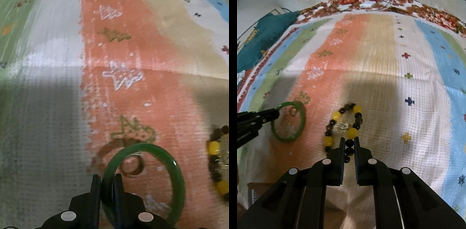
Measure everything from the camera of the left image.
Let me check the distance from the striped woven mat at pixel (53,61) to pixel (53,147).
about 9.5 cm
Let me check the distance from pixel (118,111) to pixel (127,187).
about 6.8 cm
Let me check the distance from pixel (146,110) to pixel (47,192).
about 11.5 cm
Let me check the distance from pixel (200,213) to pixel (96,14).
about 27.7 cm
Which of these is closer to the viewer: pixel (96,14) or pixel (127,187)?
pixel (127,187)
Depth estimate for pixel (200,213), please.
about 13.8 cm
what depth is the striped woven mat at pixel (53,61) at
about 18.9 cm
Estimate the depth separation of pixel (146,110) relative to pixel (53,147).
about 3.5 cm
